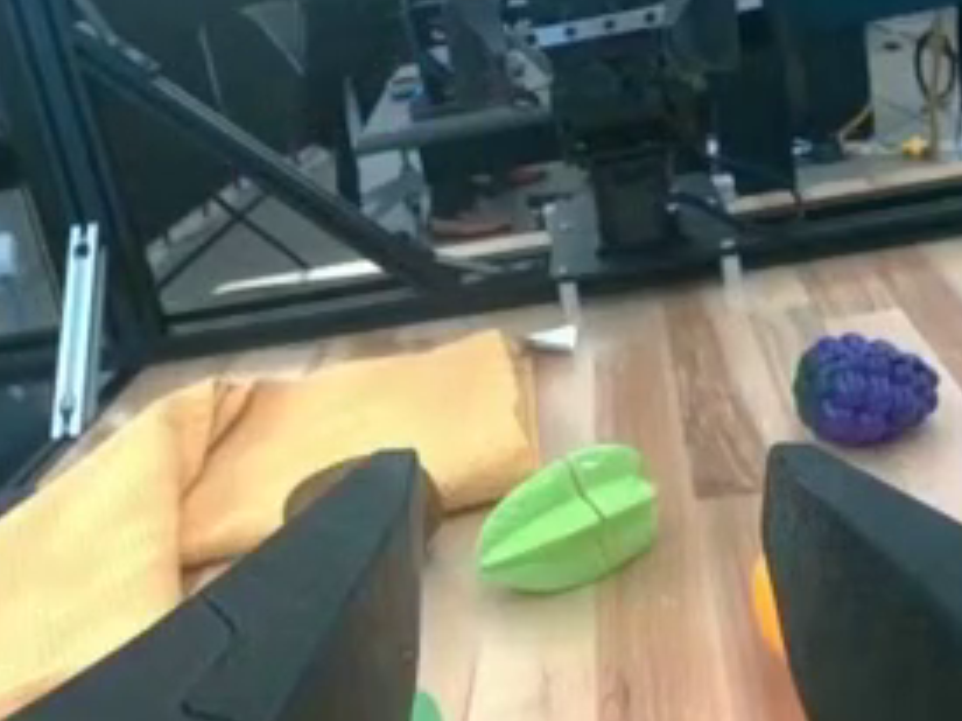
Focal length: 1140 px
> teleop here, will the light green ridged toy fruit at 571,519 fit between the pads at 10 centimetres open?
yes
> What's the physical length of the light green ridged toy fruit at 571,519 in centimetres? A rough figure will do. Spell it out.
seven centimetres
